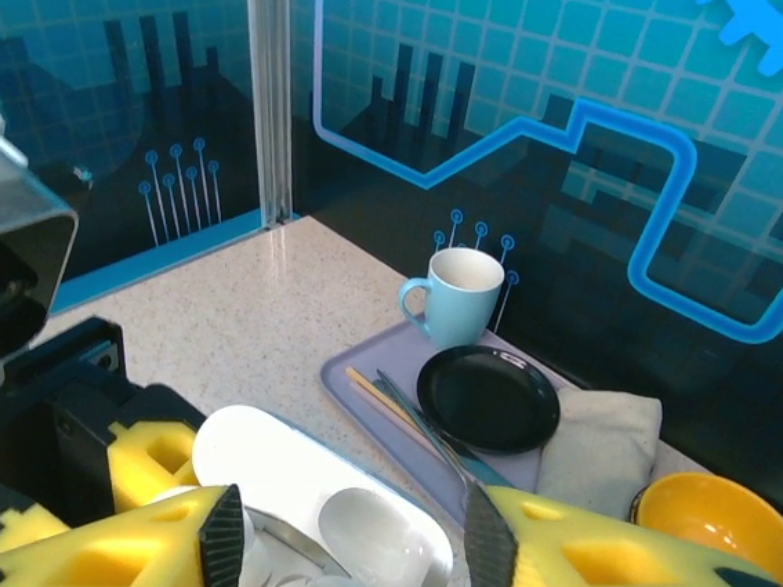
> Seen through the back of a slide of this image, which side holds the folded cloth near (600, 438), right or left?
left
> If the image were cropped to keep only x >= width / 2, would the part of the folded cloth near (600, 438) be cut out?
no
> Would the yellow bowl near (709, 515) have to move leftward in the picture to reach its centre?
yes
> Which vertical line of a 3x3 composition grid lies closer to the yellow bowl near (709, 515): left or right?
right
